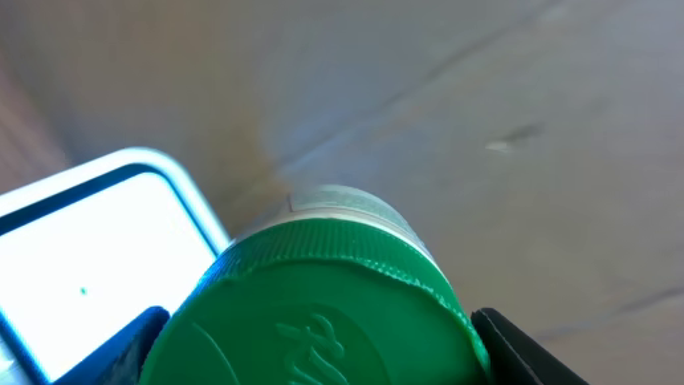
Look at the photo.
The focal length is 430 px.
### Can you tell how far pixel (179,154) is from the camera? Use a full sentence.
The picture puts pixel (179,154) at a depth of 25.1 centimeters.

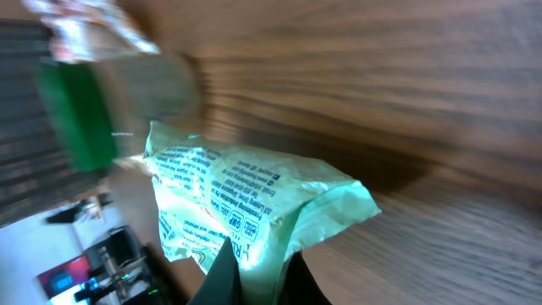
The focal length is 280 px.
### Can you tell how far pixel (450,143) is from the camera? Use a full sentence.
The picture puts pixel (450,143) at a depth of 8.4 centimeters.

